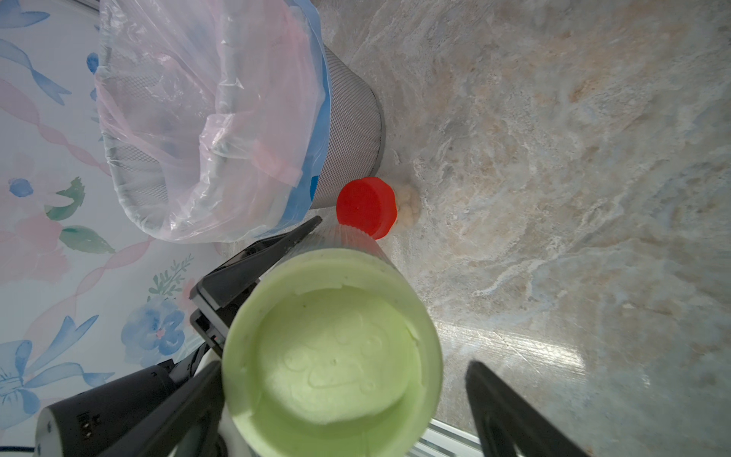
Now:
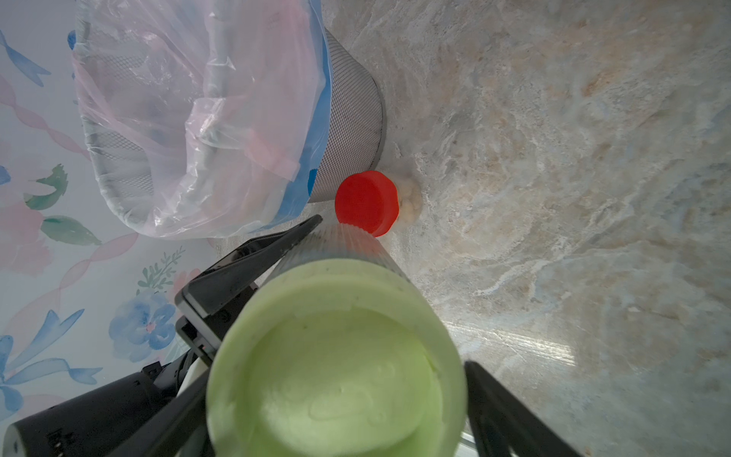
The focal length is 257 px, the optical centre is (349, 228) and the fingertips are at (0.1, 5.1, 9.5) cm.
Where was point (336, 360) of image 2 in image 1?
[331, 330]
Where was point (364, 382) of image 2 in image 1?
[356, 354]
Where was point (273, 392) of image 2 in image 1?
[278, 363]
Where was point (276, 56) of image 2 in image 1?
[279, 75]
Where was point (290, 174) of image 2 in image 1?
[293, 180]
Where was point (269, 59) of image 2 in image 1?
[273, 78]
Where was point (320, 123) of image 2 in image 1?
[320, 133]
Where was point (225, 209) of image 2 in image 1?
[233, 213]
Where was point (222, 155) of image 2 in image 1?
[231, 165]
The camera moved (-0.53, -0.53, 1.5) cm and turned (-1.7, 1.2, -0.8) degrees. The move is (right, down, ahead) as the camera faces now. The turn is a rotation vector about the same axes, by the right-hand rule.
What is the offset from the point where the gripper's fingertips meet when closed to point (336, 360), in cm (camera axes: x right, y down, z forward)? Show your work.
Match in image 1: (331, 330)
Lens distortion: small
With the camera's turn undone = (331, 330) rotated by (1.7, -1.2, 0.8) degrees = (324, 321)
Parallax in y = 321 - 360 = -39 px
Pixels from centre = 321 - 228 = 93 px
Depth = (focal length × move down - pixels from centre × move ahead) / parallax = (257 × (-0.53) - 93 × 1.5) / (-39) = (-136.21 - 139.5) / (-39) = -275.71 / (-39) = 7.1 cm
Right of the camera ≈ -0.3 cm
Down from the camera ≈ 3.4 cm
Offset = (right, down, depth) - fingertips = (-0.3, 3.4, 7.1) - (0.1, 5.1, 9.5) = (-0.4, -1.7, -2.4) cm
If I closed now, would that point be between the fingertips? no
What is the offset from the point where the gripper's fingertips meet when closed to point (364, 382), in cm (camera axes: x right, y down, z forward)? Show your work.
Match in image 1: (356, 354)
Lens distortion: small
With the camera's turn undone = (356, 354) rotated by (1.7, -1.2, 0.8) degrees = (349, 345)
Parallax in y = 345 - 382 = -37 px
Pixels from centre = 345 - 228 = 117 px
Depth = (focal length × move down - pixels from centre × move ahead) / parallax = (257 × (-0.53) - 117 × 1.5) / (-37) = (-136.21 - 175.5) / (-37) = -311.71 / (-37) = 8.4 cm
Right of the camera ≈ 0.5 cm
Down from the camera ≈ 4.7 cm
Offset = (right, down, depth) - fingertips = (0.5, 4.7, 8.4) - (0.1, 5.1, 9.5) = (0.4, -0.4, -1.1) cm
If I closed now, would that point be between the fingertips? yes
